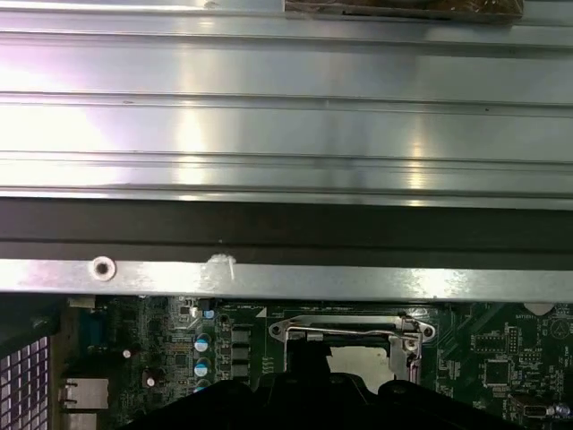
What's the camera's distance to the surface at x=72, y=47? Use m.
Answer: Approx. 0.227 meters.
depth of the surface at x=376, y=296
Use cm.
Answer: Approx. 7.0 centimeters.
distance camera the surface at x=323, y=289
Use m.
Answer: Approx. 0.069 meters.
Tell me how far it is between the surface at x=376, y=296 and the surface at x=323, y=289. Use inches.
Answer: Approx. 0.4 inches.
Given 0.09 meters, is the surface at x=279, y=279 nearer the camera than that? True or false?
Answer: True.
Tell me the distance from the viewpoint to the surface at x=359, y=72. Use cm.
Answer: Approx. 23.5 centimeters.
